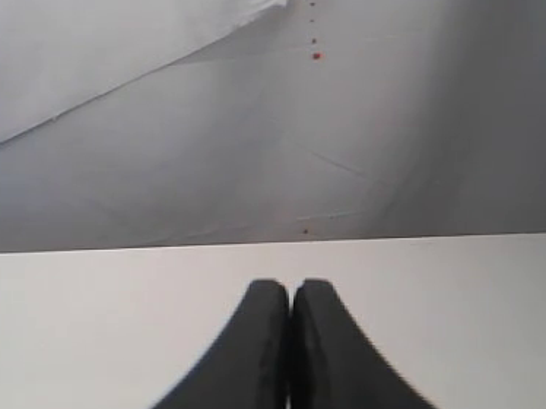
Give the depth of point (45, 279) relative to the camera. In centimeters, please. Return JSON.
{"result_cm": 65.4}
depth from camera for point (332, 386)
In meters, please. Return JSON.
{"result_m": 0.083}
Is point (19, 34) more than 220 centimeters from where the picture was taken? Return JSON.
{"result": false}
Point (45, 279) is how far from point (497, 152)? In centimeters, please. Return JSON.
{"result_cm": 63.1}
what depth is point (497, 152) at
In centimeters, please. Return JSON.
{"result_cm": 99.4}
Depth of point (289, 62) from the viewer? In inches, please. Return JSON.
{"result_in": 36.8}
